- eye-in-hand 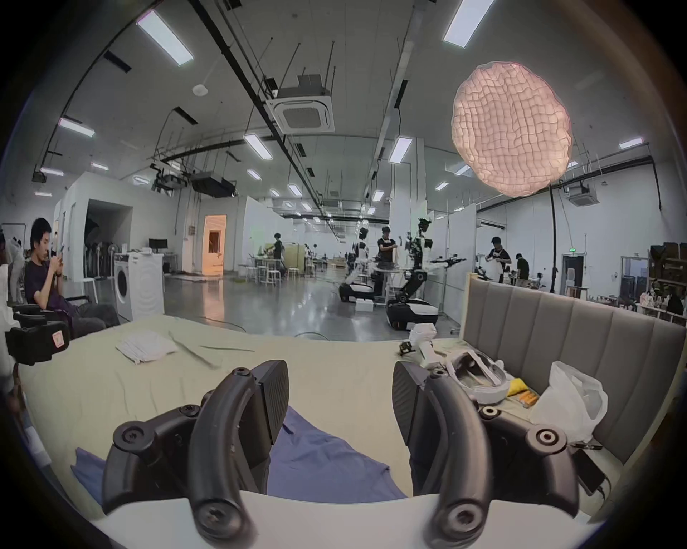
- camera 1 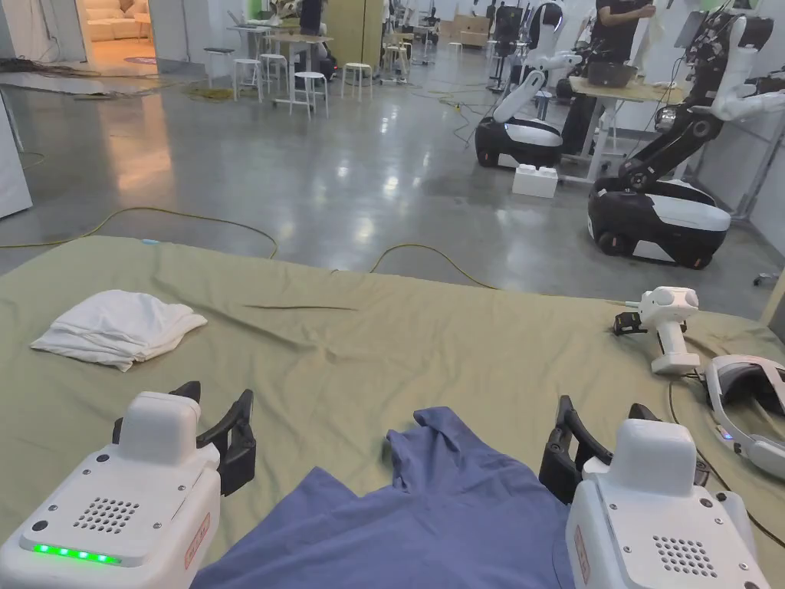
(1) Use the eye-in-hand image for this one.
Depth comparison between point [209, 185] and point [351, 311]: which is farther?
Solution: Point [209, 185]
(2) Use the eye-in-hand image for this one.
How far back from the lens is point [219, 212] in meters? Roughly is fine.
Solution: 6.4 m
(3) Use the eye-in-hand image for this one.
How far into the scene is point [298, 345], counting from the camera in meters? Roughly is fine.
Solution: 0.9 m
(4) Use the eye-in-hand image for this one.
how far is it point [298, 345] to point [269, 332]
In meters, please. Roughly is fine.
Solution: 1.6 m
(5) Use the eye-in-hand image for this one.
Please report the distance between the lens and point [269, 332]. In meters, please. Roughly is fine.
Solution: 2.3 m
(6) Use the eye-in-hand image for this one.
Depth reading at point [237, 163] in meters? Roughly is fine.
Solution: 6.2 m
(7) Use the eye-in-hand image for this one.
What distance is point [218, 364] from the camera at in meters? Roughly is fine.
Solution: 0.6 m
